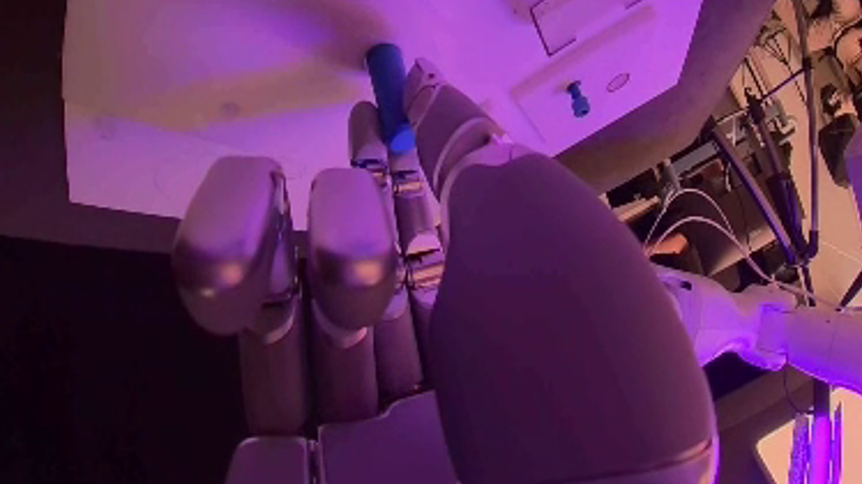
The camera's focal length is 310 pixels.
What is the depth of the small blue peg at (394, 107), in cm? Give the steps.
Actual span ~ 4.3 cm
Edge pixels: (380, 44), (403, 147)
Span in pixels = sqrt((403 - 380)**2 + (147 - 44)**2) = 106 px
Depth = focal length * actual span / span in pixels = 310 * 4.3 / 106 = 12.6 cm
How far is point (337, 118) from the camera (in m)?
0.168
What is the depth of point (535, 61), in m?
0.191
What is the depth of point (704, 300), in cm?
37.7
